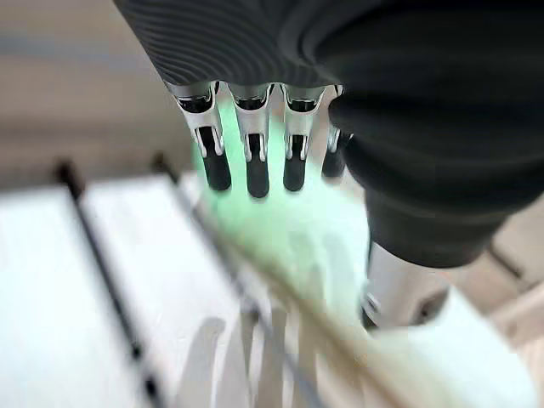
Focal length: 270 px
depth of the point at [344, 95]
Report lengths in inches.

Approx. 2.4 inches.

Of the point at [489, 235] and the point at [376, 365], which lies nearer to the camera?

The point at [489, 235].

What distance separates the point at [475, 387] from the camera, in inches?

Approx. 7.5 inches.

